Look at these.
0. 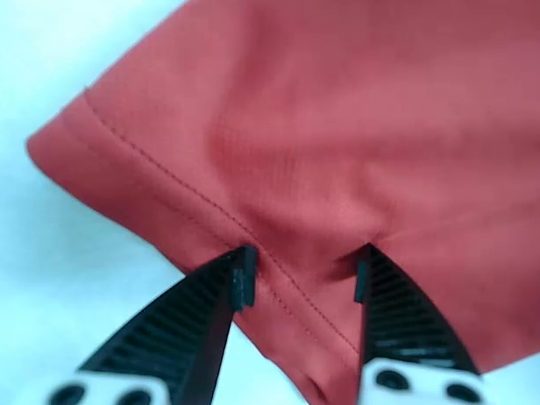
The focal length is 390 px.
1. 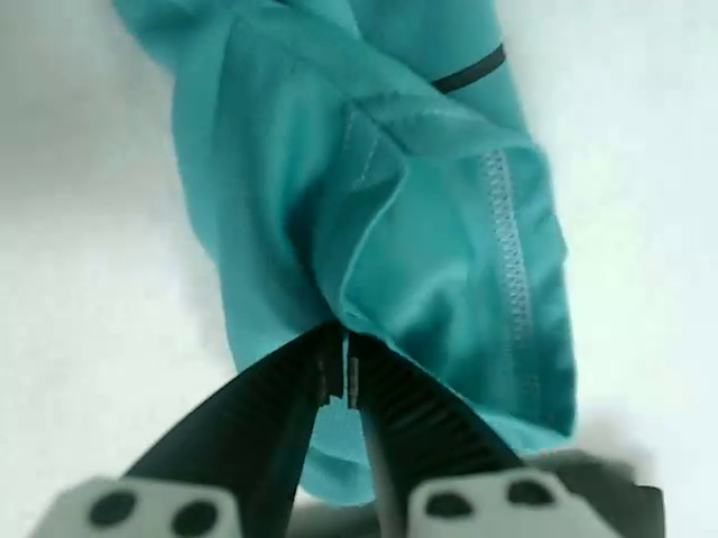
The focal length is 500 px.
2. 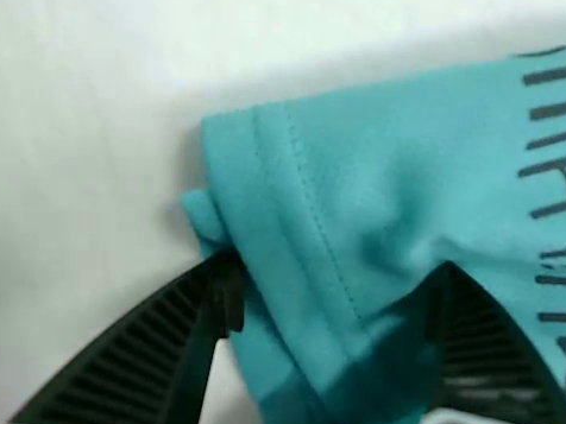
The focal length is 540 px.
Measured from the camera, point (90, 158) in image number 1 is 142 millimetres away.
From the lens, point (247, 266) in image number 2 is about 123 millimetres away.
